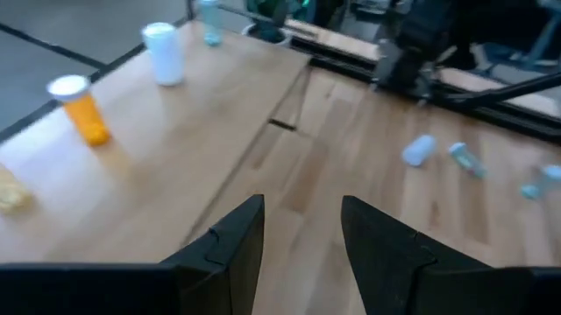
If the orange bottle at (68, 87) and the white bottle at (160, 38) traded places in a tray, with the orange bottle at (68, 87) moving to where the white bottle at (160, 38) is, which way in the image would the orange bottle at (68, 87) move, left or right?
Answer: Right.
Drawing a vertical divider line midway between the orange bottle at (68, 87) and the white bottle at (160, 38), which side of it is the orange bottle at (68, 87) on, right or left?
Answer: Left.
